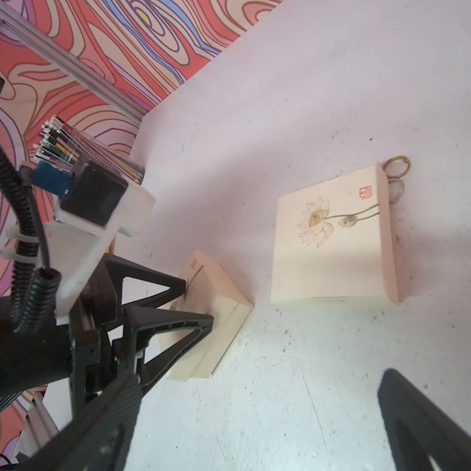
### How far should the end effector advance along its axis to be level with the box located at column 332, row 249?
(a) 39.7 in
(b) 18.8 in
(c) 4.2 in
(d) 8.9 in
(c) 4.2 in

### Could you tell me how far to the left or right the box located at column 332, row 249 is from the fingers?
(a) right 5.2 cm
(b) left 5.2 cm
(a) right 5.2 cm

